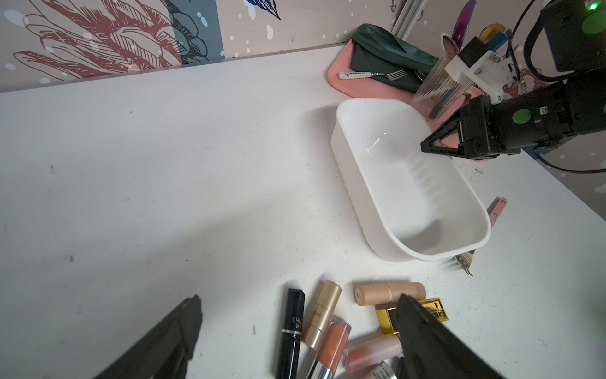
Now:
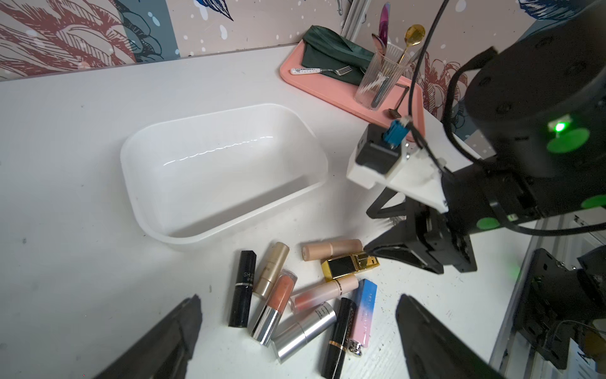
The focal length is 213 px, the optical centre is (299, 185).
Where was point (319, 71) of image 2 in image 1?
[370, 75]
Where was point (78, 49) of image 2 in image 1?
[129, 51]
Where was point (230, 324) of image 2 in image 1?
[277, 378]
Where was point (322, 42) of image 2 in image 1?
[373, 42]
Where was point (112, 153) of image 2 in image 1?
[157, 164]
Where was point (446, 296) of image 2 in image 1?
[528, 365]
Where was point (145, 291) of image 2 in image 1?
hidden
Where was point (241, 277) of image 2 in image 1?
[289, 322]
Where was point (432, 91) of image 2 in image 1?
hidden
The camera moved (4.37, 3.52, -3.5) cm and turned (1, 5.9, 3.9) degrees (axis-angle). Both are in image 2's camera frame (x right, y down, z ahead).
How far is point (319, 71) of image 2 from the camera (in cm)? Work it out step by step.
Same point in image 1: (370, 75)
Lens distortion: small, but non-square pixels can throw off triangulation
Depth by eye ≈ 54.9 cm
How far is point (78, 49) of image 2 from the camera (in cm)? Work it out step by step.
Same point in image 1: (129, 51)
Lens distortion: small, but non-square pixels can throw off triangulation
Depth by eye ≈ 38.0 cm
